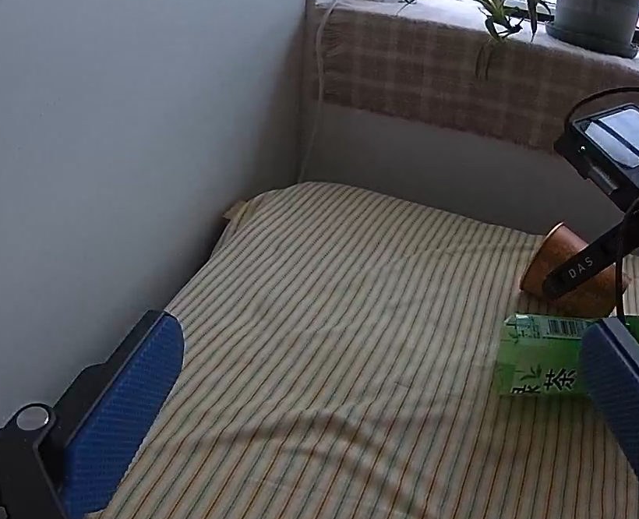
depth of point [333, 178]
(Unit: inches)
Roughly 26.5 in from the viewpoint.
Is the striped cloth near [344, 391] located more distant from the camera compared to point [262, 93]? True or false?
false
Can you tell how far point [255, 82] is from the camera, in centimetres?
Around 51.7 cm.
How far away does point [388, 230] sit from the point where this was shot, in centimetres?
Roughly 48.4 cm.
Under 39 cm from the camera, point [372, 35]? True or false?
false
